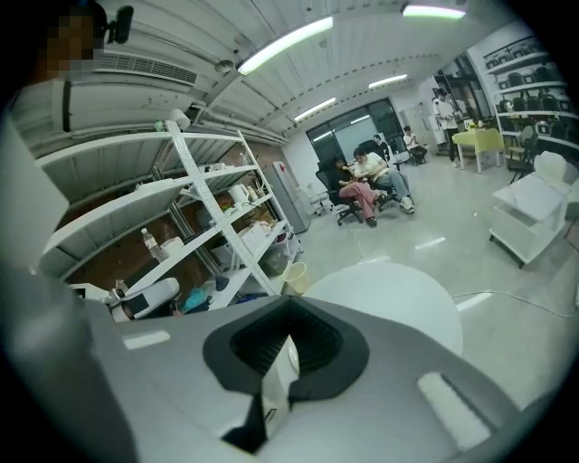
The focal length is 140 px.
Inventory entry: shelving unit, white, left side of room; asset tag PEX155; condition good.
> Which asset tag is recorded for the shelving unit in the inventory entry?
The recorded asset tag is PEX155.
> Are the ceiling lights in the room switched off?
No, the ceiling lights are switched on.
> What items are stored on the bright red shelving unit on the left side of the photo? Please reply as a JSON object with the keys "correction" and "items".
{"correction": "The shelving unit on the left is white, not bright red.", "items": "Assorted items, including a bottle"}
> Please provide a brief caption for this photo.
Fisheye view of an indoor workspace
> ok so point x=379, y=242 and the table at x=388, y=304, which one is further away from the camera in this shot
Answer in a sentence.
It would be point x=379, y=242.
